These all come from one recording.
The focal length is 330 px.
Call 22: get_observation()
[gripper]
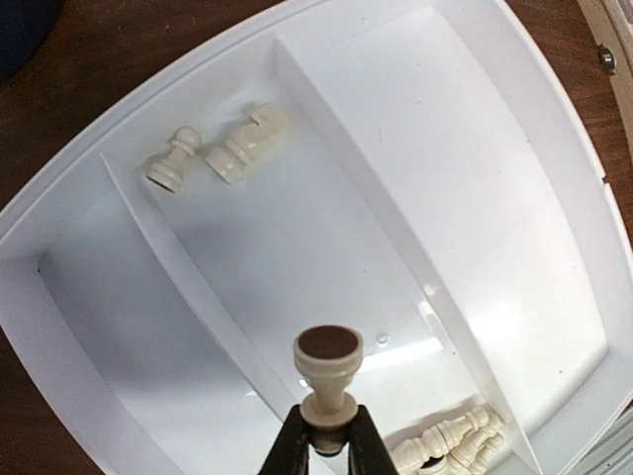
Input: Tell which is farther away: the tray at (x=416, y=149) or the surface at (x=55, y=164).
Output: the tray at (x=416, y=149)
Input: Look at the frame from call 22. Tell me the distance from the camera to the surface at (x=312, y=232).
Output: ~5.6 inches
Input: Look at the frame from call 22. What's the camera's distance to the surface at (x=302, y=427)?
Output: ~3.1 inches
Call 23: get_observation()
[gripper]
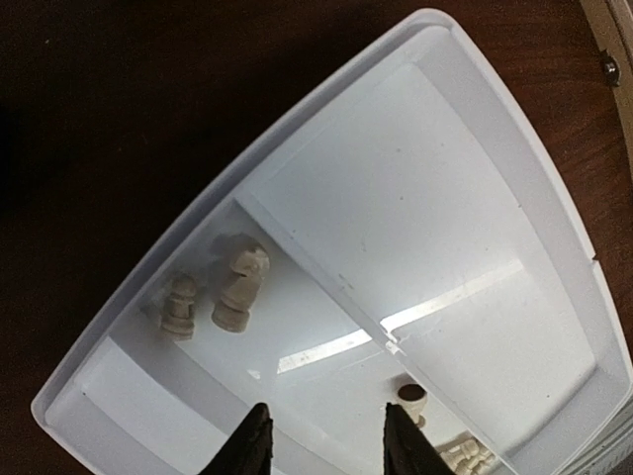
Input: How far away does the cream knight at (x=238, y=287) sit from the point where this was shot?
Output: ~5.3 inches
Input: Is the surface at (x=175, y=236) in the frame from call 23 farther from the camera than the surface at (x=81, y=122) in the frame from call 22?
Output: no
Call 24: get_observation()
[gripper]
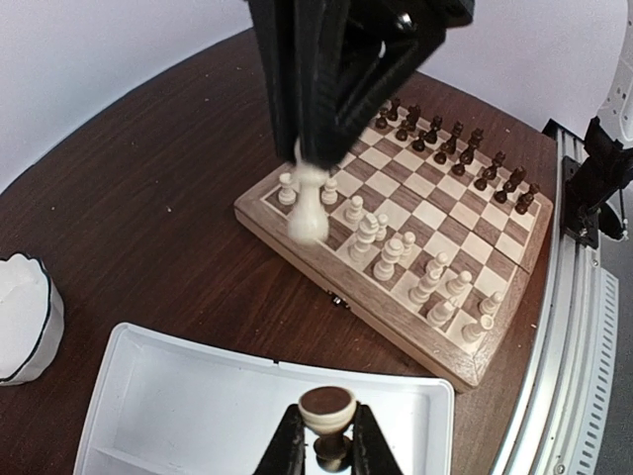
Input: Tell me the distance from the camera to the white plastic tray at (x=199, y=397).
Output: ~9.5 inches
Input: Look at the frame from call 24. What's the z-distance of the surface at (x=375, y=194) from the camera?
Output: ~13.6 inches
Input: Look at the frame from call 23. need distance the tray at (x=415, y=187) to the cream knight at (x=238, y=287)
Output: ~3.6 inches
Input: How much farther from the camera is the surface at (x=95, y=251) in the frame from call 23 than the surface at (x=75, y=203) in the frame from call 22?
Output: 0.9 inches
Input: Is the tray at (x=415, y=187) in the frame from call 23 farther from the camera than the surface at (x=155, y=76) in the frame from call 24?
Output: no
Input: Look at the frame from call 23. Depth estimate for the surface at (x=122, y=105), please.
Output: ~5.1 inches
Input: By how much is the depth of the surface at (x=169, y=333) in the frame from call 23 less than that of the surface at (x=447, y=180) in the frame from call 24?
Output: 9.1 inches
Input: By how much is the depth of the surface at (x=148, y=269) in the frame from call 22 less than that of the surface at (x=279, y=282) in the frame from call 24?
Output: 6.9 inches
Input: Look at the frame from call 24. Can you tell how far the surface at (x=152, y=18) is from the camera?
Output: ~18.0 inches
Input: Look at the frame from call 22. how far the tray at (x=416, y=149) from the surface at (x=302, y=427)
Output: ~5.0 inches
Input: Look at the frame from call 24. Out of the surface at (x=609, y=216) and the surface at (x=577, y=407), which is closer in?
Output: the surface at (x=577, y=407)
